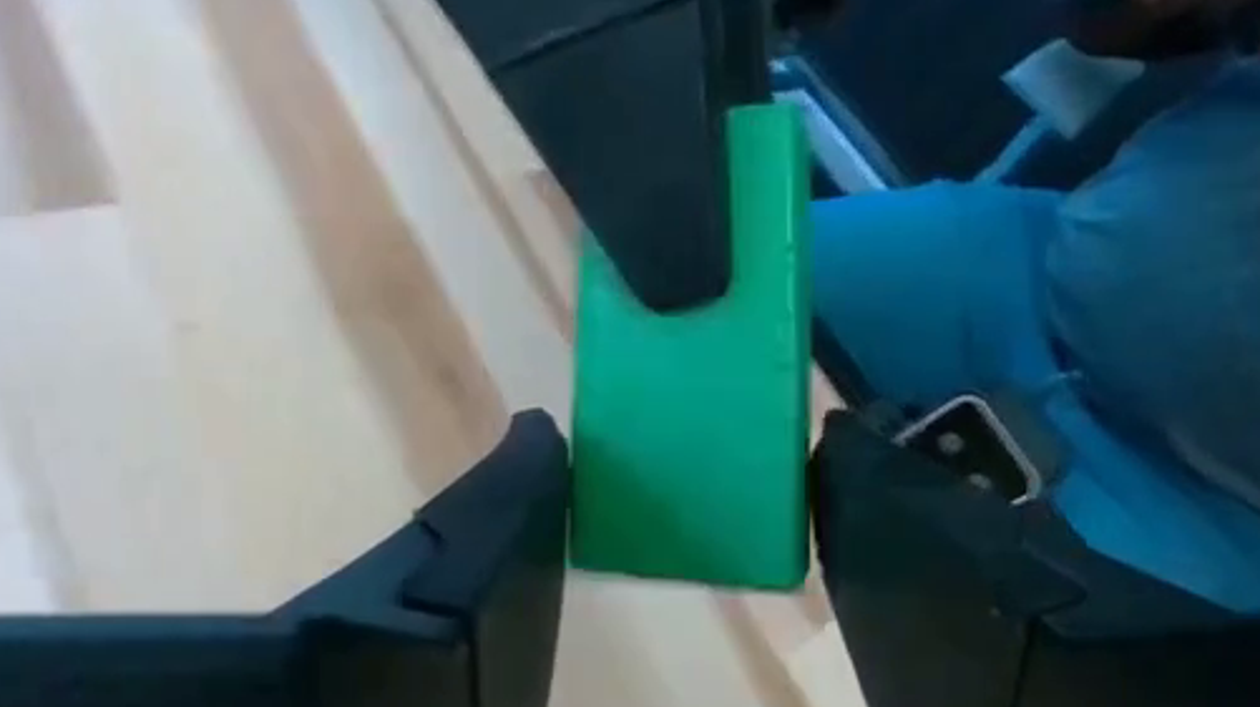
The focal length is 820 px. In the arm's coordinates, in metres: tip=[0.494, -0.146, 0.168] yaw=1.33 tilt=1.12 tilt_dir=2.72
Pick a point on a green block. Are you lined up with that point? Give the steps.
Green block: at (685, 514)
Spot straight below the gripper: (686, 456)
Gap right in the image ≈ -0.003 m
Gap up in the image ≈ -0.012 m
Image right, in the arm's axes = (cos(yaw), sin(yaw)) = (cos(1.33), sin(1.33)) = (0.238, 0.971)
Image up, in the arm's axes = (-sin(yaw), cos(yaw)) = (-0.971, 0.238)
Move = gap right × image right + gap up × image up = -0.003 × (0.238, 0.971) + (-0.012) × (-0.971, 0.238) = (0.011, -0.006) m
New position = tip + move = (0.494, -0.146) + (0.011, -0.006) = (0.505, -0.152) m
Distance to move = √(0.011² + (-0.006)²) = 0.013 m
Lined up (within 0.02 m)? 0.013 < 0.02, so yes
